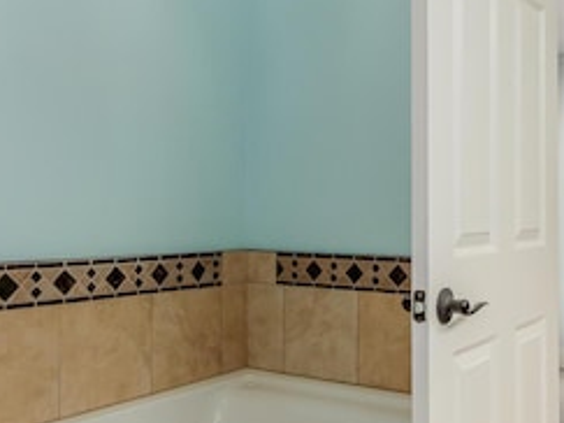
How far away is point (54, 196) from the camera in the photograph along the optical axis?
1.96 metres

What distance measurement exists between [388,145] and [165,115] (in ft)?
2.33

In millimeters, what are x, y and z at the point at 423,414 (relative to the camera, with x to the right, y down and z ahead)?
(260, 367, 1206)

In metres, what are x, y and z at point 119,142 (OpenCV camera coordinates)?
(-0.46, -0.20, 2.11)

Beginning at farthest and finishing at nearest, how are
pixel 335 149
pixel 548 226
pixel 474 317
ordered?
pixel 335 149 > pixel 548 226 > pixel 474 317

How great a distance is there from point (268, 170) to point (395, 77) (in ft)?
1.94

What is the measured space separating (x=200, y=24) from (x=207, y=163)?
18.3 inches

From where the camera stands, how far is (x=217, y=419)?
88.6 inches

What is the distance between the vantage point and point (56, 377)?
1936 mm

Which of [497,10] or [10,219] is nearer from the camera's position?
[497,10]

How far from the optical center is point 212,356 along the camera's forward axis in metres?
2.38

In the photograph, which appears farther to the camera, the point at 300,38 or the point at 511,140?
the point at 300,38

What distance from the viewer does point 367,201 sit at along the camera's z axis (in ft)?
7.31

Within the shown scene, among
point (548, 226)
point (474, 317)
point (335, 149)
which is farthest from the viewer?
point (335, 149)

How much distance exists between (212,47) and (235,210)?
57 cm

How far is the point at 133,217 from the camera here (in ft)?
7.08

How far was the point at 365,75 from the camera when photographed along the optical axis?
2241 millimetres

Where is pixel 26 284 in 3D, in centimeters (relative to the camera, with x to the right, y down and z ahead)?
(-63, 19, 188)

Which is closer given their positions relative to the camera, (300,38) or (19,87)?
(19,87)

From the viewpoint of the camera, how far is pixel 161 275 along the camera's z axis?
7.28 feet

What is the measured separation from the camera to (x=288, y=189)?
243 cm

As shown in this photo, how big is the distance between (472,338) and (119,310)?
1.14m

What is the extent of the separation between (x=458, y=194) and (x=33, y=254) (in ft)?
3.84
